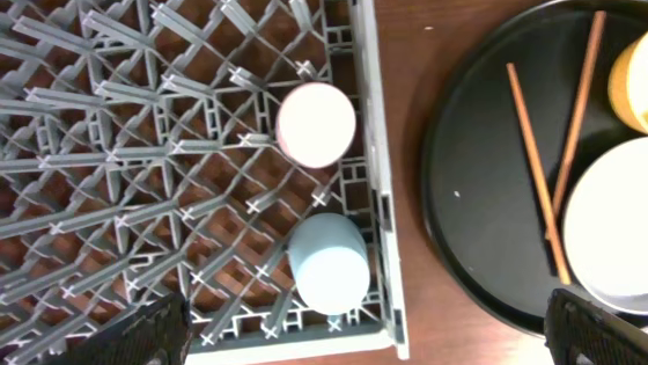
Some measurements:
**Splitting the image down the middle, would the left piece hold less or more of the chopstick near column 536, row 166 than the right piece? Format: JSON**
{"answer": "less"}

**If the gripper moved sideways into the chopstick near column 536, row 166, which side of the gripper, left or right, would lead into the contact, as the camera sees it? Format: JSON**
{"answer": "right"}

